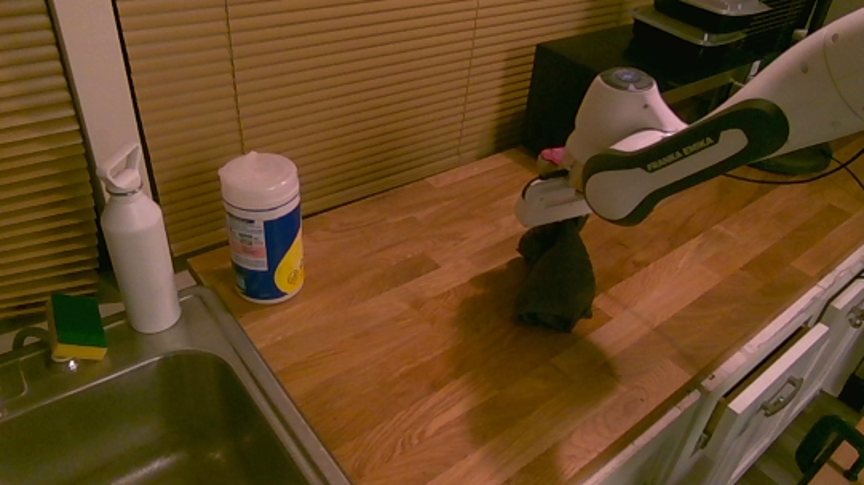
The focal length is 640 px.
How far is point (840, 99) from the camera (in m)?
0.593
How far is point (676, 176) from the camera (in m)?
0.703
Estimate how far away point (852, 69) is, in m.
0.578
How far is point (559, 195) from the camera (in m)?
0.928
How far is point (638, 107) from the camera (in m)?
0.806
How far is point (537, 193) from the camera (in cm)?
91.7
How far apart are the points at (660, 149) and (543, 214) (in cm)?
27.1
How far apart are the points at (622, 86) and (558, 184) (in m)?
0.179
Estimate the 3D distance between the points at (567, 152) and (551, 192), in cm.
6.1
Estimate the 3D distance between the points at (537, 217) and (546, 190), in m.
0.054
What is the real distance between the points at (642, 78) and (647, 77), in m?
0.010
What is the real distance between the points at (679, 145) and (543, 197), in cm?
25.9
